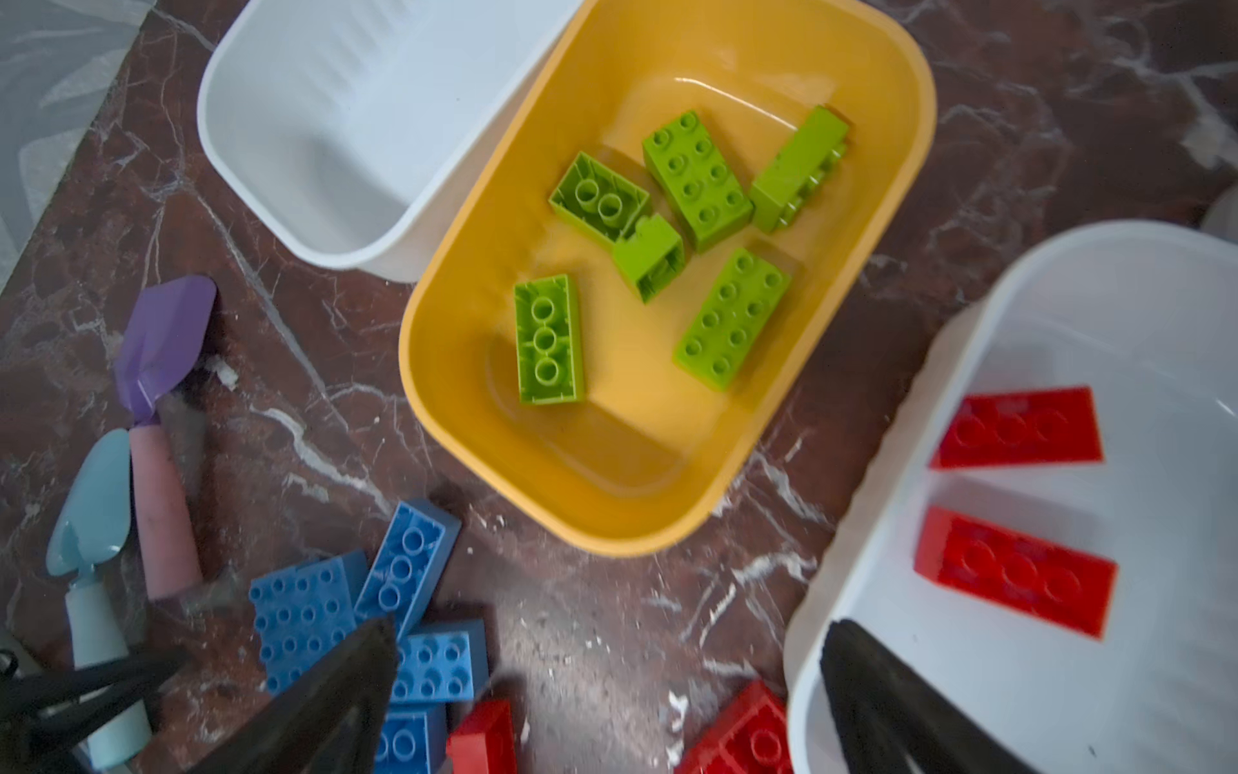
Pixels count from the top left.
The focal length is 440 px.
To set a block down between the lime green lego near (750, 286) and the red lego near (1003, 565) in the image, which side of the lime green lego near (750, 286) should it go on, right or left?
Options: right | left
right

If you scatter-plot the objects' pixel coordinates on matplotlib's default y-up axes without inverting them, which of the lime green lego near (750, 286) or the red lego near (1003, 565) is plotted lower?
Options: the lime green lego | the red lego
the lime green lego

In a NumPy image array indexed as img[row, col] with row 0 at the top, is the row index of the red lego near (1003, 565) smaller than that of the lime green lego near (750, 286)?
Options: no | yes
no

